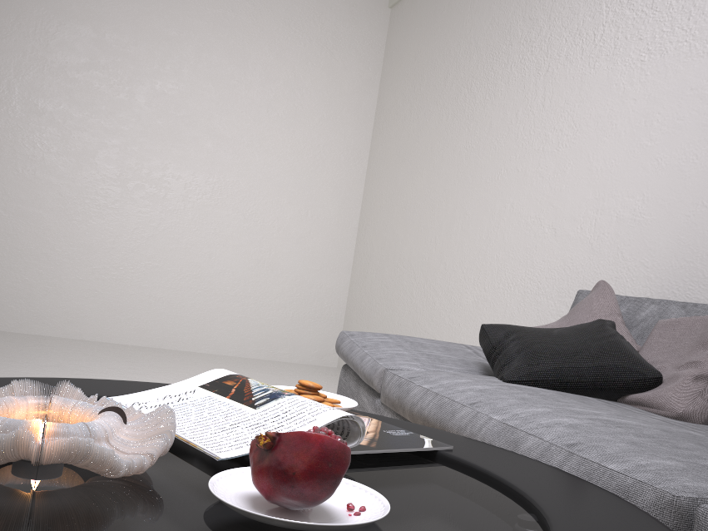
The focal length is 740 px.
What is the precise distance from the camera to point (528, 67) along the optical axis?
12.4ft

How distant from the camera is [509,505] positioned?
0.80 meters

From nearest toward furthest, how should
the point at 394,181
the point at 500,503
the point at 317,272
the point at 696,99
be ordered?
the point at 500,503 → the point at 696,99 → the point at 394,181 → the point at 317,272

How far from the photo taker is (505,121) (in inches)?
155

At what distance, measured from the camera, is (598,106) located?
320cm

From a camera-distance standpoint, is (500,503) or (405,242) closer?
(500,503)

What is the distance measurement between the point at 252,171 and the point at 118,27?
1.38 meters

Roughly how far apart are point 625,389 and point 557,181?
1.73 meters

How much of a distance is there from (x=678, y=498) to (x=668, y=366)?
3.17ft

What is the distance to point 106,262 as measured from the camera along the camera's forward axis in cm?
525

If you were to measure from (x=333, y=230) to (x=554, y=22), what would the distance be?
2.64m

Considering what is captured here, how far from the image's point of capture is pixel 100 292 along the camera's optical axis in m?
5.24

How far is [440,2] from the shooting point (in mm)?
5002

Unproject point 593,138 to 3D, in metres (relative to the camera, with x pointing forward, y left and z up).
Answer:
(3.20, -1.04, 0.55)

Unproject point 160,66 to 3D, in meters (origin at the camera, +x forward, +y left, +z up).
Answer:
(5.34, 1.41, 1.44)

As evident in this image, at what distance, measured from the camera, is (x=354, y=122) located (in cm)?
585

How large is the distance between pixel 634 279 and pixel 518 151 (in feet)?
3.78

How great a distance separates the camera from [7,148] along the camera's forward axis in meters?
5.02

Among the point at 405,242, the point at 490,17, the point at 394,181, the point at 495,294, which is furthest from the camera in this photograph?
the point at 394,181

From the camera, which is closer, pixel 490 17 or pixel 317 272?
pixel 490 17

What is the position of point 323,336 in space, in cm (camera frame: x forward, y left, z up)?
(581, 24, -56)

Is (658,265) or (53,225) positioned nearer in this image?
(658,265)

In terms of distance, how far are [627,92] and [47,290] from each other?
397 centimetres
